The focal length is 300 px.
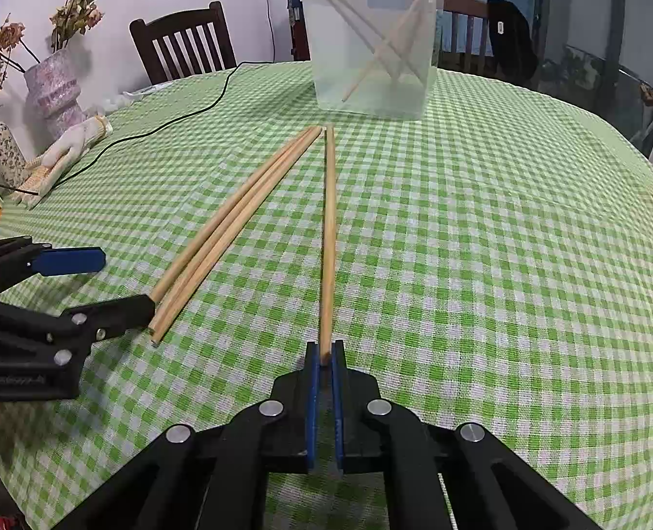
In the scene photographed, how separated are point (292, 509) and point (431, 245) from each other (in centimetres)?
15.5

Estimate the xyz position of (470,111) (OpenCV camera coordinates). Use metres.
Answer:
(0.185, -0.200, 0.318)

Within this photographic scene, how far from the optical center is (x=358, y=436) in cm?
7.0

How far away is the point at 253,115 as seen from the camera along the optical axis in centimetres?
32.8

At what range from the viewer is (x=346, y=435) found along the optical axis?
7.0cm

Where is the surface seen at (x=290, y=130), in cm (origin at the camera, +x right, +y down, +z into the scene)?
(-3.7, -14.0, 28.7)

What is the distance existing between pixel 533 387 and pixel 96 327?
20.4 centimetres

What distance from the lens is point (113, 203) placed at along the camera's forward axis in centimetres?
23.5

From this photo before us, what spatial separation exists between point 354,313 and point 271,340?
4.2 cm

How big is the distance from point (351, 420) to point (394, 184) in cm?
17.5

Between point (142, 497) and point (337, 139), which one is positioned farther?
point (337, 139)

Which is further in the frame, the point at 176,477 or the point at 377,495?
the point at 377,495

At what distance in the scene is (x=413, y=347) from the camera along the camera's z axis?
13.0cm

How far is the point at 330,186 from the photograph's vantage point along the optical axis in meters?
0.212

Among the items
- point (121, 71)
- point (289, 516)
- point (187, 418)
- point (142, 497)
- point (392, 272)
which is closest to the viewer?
point (142, 497)

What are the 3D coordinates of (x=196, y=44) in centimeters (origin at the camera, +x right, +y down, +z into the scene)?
(-43.7, -75.1, 73.7)

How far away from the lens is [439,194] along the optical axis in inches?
7.93

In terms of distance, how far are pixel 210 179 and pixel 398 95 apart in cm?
21.0

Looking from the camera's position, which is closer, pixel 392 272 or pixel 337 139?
pixel 392 272

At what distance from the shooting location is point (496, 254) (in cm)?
16.2

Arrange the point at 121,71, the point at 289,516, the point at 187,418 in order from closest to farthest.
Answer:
the point at 289,516 < the point at 187,418 < the point at 121,71

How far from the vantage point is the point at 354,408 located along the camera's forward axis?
0.081 metres

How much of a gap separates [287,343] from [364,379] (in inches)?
2.02
